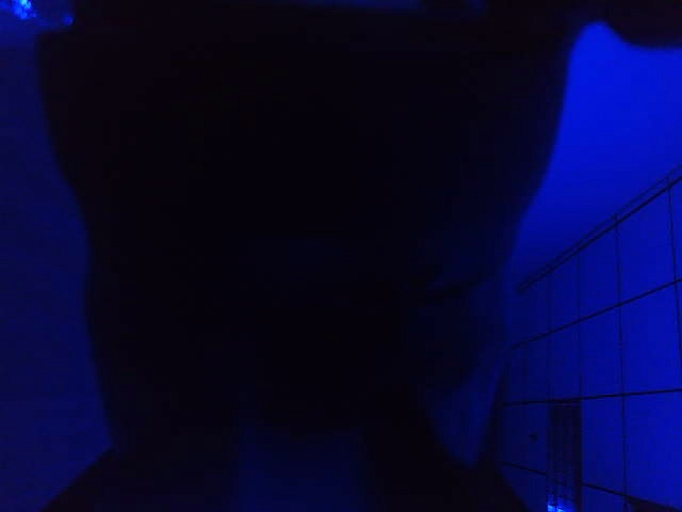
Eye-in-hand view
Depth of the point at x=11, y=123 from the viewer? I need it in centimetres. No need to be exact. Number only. 38
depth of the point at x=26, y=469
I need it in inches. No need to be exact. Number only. 17
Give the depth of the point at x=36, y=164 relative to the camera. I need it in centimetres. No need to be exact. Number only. 42
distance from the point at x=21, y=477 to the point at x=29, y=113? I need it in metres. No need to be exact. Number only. 0.32
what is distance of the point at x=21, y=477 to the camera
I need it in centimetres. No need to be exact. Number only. 44
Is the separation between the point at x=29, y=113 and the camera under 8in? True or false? false
